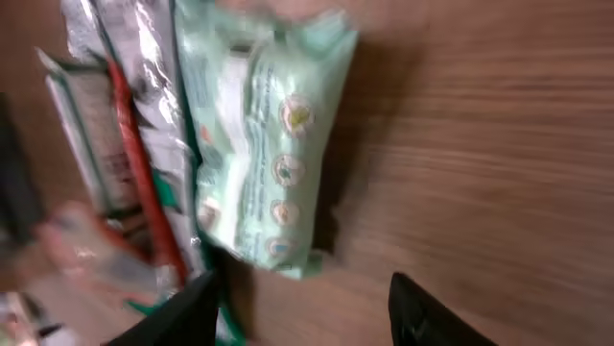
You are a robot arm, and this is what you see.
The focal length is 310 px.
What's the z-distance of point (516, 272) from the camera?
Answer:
About 10.8 cm from the camera.
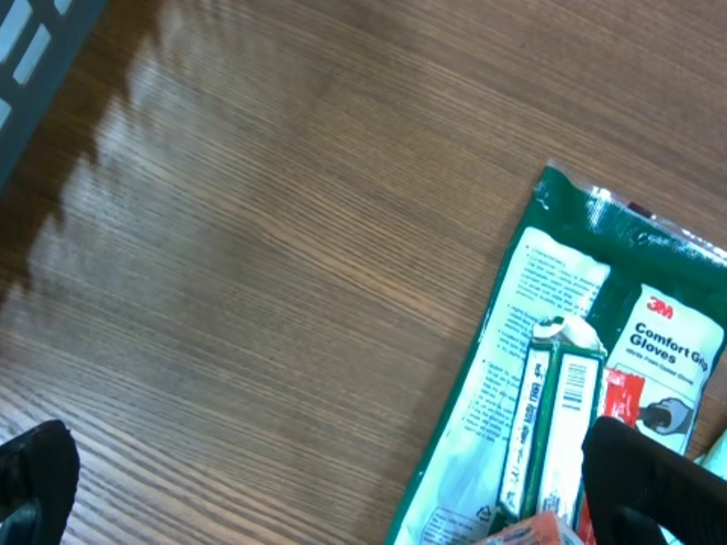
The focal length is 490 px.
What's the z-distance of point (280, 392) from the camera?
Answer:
About 26.0 cm from the camera.
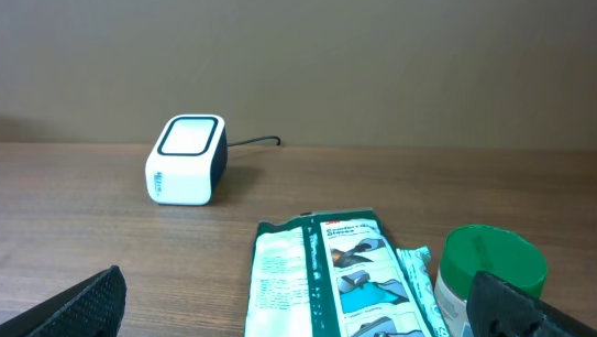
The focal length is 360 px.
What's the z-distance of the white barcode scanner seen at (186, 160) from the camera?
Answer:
About 45.9 cm from the camera.
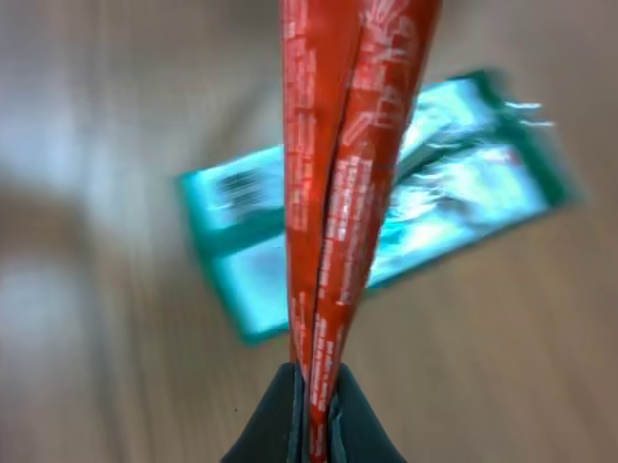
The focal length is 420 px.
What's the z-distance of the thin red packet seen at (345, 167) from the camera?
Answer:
About 6.9 cm from the camera.
